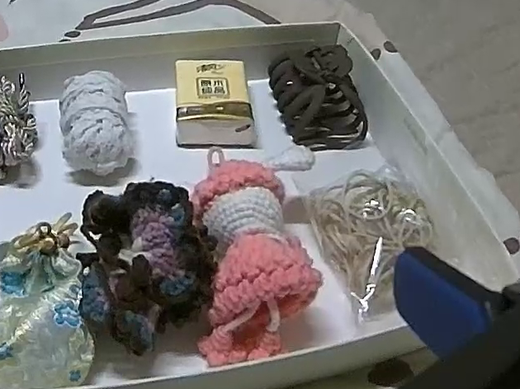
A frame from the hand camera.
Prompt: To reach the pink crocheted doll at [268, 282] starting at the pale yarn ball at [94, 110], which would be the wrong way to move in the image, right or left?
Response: left

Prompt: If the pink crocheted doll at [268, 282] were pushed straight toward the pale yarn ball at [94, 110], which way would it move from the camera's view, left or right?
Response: left

